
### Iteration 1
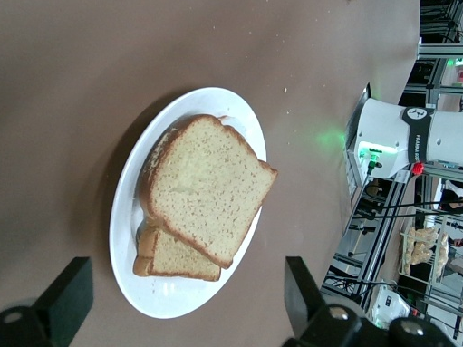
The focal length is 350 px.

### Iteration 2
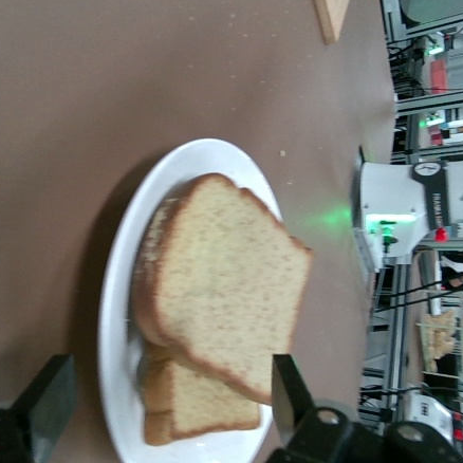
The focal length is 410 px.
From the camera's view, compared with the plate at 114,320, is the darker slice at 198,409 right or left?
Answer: right
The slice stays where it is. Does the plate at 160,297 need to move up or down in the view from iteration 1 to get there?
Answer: up
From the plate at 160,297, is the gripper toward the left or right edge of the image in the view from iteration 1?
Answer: right
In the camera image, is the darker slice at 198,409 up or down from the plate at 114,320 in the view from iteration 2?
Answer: down
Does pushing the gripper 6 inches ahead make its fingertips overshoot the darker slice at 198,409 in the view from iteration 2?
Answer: yes
